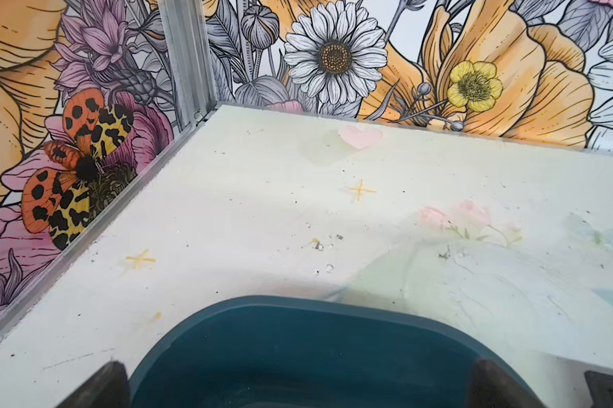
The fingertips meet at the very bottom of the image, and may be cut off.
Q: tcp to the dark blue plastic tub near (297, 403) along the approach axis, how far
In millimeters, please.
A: The along-axis distance from the fingertips to the dark blue plastic tub near (297, 403) works out to 56 millimeters.
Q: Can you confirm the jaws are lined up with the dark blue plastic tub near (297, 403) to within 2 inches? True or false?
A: False.
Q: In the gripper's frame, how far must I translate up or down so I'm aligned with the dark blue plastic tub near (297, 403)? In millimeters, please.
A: The TCP, moving up or down in the gripper's frame to center on the dark blue plastic tub near (297, 403), needs to go 94 millimeters down.
